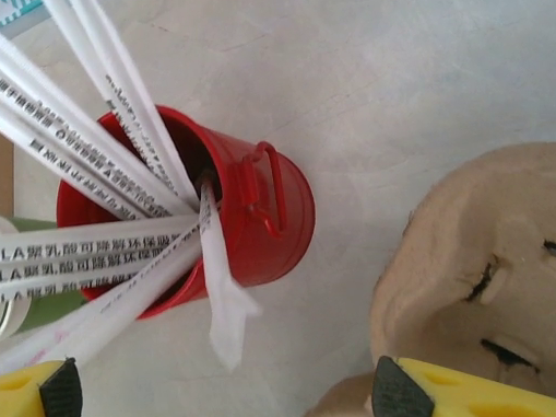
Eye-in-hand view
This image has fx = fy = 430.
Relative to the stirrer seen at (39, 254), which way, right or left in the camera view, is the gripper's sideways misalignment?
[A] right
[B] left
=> [A]
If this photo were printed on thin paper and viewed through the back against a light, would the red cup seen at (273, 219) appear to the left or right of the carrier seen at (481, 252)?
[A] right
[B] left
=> [A]
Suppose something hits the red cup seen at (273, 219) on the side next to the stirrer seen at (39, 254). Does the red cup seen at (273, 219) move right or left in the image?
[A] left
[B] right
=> [B]
